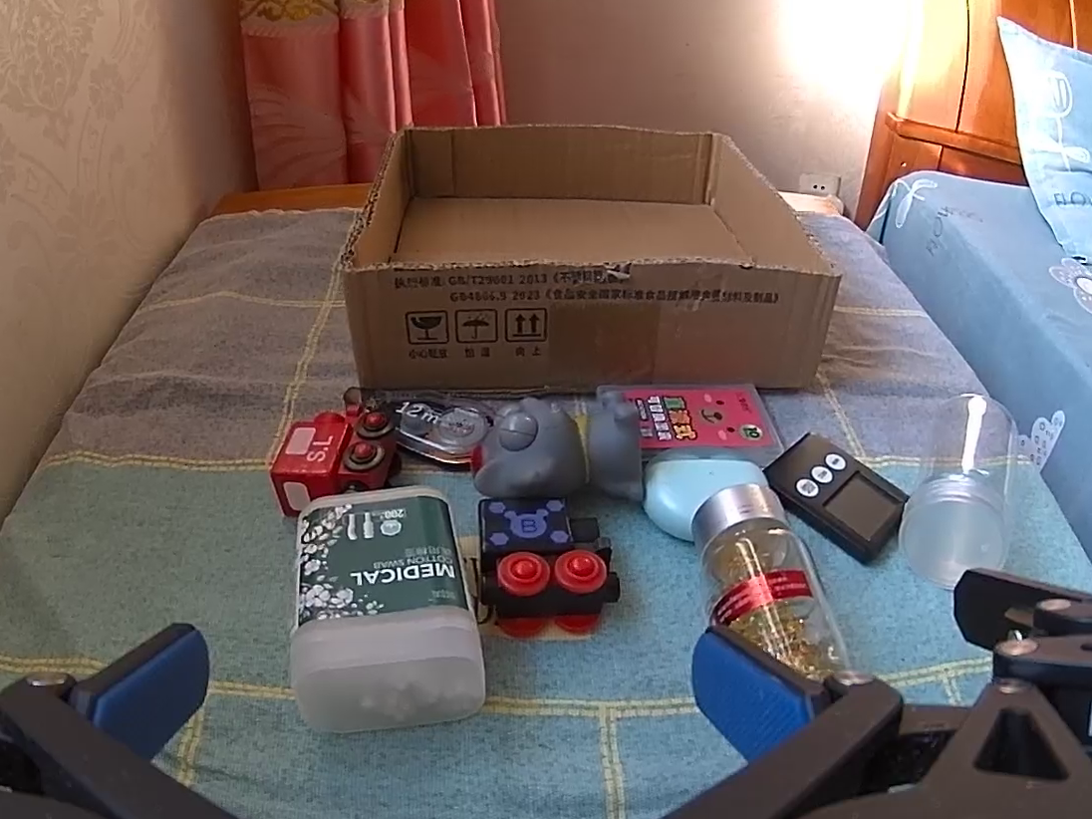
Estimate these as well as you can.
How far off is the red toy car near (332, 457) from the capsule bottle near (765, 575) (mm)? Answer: 185 mm
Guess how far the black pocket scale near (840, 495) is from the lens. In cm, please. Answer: 31.8 cm
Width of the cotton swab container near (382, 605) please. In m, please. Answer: 0.061 m
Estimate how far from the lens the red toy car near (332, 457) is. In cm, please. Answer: 32.2 cm
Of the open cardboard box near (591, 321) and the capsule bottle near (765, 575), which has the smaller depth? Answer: the capsule bottle
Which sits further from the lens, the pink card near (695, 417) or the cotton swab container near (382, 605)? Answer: the pink card
